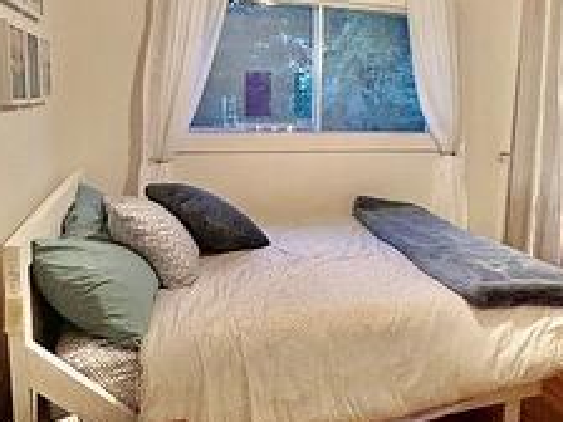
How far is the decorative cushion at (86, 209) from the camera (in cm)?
218.0
